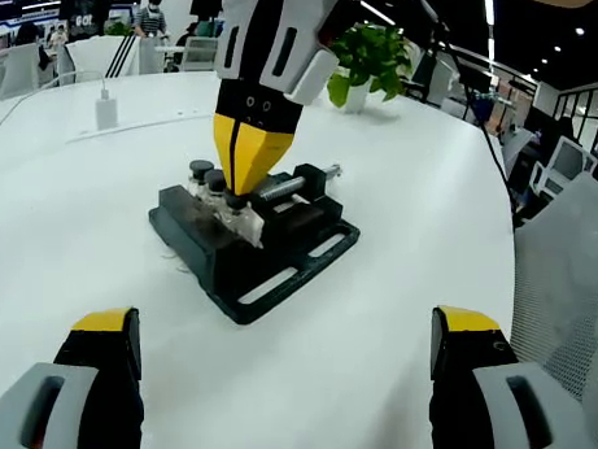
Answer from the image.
### Work out which of the surface at [317, 274] and the surface at [396, 382] is closer to the camera.
surface at [396, 382]

### When you look at this picture and think about how far things are from the camera, which would you say is nearer, the surface at [396, 223] or the surface at [193, 291]?
surface at [193, 291]

### Give me the depth of the surface at [205, 264]. Measure in centimeters. No need to be exact. Digits only.
17

### Tell me how far it is between the surface at [396, 382] and the surface at [215, 313]. Measure in centimeters. No need to be exact. Digits only.
13

### How far off is the surface at [494, 230] from whoever took this picture? Measure in centimeters. No need to be exact. Digits only.
36

### Tell me how far it is between the surface at [205, 264] and the surface at [317, 274]. Measure in centimeters. No need to be exact. Digits only.
9

### Find the depth of the surface at [215, 313]. Measure in centimeters. No need to be exact. Digits only.
17

### how far apart the surface at [193, 291] and the surface at [396, 223]
Measure in centimeters. No need to be exact. Digits only.
24

